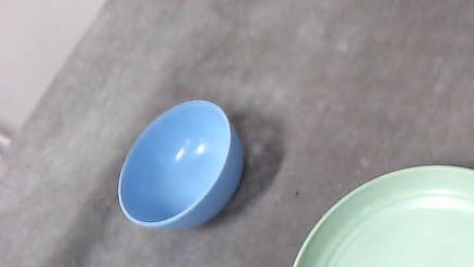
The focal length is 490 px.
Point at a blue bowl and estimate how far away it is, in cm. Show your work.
Location: (182, 166)
Edge pixels: (132, 220), (229, 123)
Span in pixels = √((229 − 132)² + (220 − 123)²) = 137 px
True span ≈ 13.3 cm
Depth = focal length × true span ÷ span in pixels = 490 × 13.3 ÷ 137 = 47.6 cm
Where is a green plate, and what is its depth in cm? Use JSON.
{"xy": [438, 260], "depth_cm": 35.7}
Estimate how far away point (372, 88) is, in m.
0.461
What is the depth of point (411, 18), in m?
0.478
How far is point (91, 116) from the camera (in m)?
0.684
